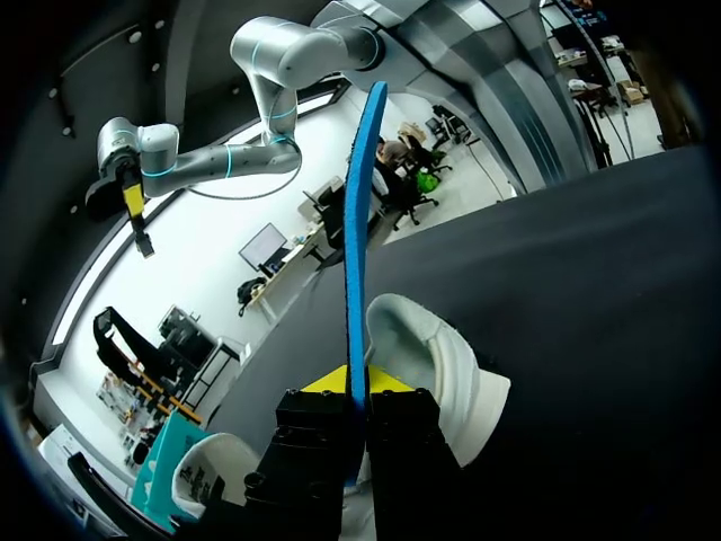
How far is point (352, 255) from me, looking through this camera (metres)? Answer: Around 0.091 metres.
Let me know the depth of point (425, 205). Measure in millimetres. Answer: Estimated at 3006 millimetres.
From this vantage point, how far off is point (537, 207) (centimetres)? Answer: Approximately 25.7 centimetres.
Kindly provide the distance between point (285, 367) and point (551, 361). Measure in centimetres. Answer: I'd say 48.1 centimetres.
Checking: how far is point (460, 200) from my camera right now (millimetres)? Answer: Its depth is about 2342 millimetres.
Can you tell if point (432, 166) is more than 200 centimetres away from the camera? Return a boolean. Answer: true
